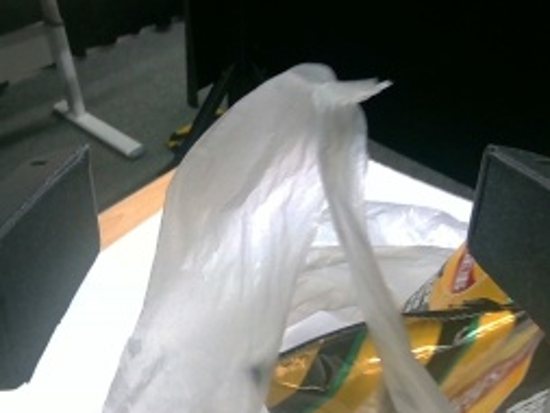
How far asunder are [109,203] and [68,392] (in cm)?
118.5

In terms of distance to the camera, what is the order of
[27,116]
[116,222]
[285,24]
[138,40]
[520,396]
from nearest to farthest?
1. [520,396]
2. [116,222]
3. [285,24]
4. [27,116]
5. [138,40]

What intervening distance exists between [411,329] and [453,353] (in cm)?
1.4

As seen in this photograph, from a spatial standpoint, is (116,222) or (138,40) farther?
(138,40)

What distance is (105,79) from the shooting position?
6.796ft

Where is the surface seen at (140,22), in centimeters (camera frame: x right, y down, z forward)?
(-70.3, -95.8, 238.2)

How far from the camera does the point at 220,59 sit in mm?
1482

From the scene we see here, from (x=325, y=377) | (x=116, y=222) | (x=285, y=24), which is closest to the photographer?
(x=325, y=377)

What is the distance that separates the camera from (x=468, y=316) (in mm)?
149

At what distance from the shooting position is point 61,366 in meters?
0.341

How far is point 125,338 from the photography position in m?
0.362

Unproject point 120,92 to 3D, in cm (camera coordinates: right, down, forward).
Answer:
(-66.5, -49.2, 198.2)

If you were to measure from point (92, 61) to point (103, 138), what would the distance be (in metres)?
0.736

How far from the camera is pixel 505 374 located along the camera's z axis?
0.177 metres

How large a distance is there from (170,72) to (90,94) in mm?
383

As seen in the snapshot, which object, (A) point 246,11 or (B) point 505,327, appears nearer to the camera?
(B) point 505,327

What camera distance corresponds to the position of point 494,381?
0.572 ft

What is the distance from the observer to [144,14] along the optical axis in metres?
2.372

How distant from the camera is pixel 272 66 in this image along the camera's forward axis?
4.897 ft

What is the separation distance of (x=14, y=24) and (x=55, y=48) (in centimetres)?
46.2

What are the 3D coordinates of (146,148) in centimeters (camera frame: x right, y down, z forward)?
(-46.0, -20.7, 166.2)

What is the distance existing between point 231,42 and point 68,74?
0.650 m

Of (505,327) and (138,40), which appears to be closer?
(505,327)
